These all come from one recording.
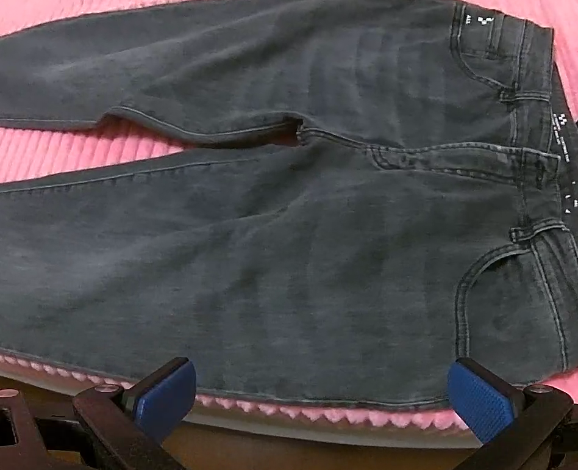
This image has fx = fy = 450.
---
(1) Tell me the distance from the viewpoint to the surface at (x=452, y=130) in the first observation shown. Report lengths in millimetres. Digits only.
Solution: 398
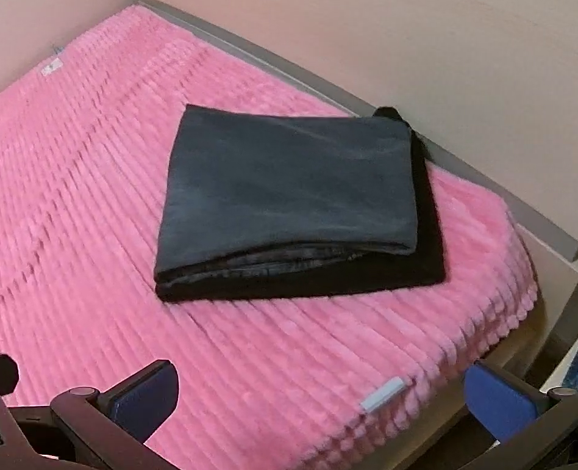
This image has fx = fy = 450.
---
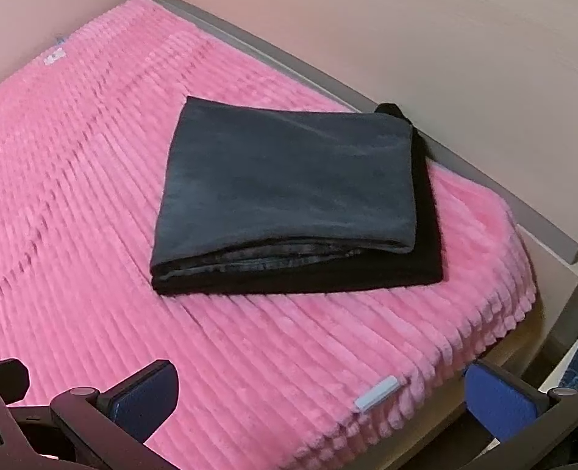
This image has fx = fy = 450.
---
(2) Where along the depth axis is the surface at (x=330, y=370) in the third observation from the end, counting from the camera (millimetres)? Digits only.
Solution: 336
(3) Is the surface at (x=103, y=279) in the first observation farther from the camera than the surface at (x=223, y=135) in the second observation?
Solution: No
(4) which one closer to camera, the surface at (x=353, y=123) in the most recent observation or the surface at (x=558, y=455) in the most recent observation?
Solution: surface at (x=558, y=455) in the most recent observation
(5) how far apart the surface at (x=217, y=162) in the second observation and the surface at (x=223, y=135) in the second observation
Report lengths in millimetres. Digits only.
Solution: 47
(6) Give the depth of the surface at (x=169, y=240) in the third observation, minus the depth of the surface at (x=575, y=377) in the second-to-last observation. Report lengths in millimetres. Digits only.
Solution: 158
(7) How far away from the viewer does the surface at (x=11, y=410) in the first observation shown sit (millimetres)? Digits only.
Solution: 73
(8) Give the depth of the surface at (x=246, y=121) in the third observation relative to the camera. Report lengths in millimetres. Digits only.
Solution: 614
